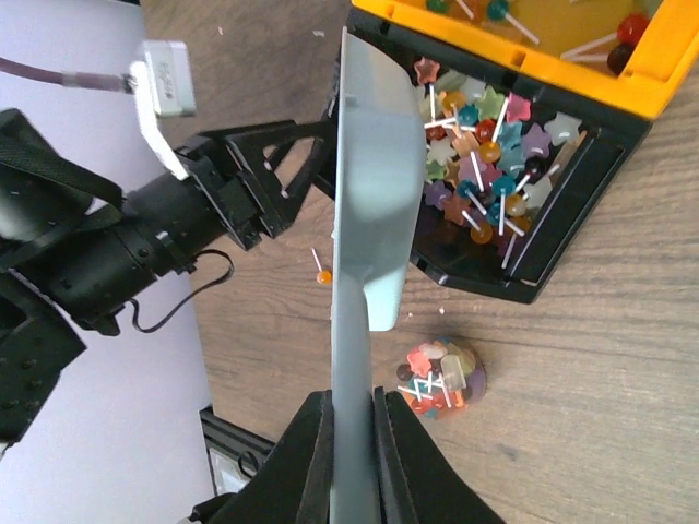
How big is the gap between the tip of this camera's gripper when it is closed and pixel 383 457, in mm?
27

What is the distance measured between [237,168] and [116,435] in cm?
58.9

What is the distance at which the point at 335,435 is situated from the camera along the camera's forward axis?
0.261ft

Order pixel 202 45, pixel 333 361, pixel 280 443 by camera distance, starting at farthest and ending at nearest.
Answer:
pixel 202 45, pixel 333 361, pixel 280 443

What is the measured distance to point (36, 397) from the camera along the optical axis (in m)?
0.241

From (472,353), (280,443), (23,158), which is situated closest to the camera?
(280,443)

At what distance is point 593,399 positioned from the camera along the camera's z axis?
0.918 ft

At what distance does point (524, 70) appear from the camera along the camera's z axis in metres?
0.203

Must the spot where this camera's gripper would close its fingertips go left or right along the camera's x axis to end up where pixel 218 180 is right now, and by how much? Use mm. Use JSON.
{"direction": "left", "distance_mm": 80}

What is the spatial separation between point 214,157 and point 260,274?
284mm

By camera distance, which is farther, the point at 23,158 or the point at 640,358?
the point at 640,358

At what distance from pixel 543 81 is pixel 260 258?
400 millimetres

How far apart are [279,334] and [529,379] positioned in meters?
0.313

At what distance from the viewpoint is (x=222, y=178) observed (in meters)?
0.262

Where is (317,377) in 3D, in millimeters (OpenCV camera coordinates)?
(-35, 133, 492)

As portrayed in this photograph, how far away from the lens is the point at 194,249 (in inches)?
11.29

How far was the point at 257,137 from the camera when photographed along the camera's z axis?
25.8 cm

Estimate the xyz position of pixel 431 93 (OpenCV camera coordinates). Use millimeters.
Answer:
(62, -124, 311)

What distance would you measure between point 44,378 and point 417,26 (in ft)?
0.949

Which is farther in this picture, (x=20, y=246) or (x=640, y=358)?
(x=640, y=358)

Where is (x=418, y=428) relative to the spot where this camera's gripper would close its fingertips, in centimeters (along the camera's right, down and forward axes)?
(1.1, -0.6, -2.2)

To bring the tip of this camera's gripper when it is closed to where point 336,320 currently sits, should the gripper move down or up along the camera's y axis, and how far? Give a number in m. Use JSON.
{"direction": "up", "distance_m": 0.020}

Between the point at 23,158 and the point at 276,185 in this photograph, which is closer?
the point at 23,158

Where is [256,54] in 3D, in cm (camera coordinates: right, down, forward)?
(-10.2, -23.3, 47.3)

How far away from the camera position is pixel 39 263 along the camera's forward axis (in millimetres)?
244

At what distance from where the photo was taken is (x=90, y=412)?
635mm

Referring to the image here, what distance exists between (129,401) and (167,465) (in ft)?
0.449
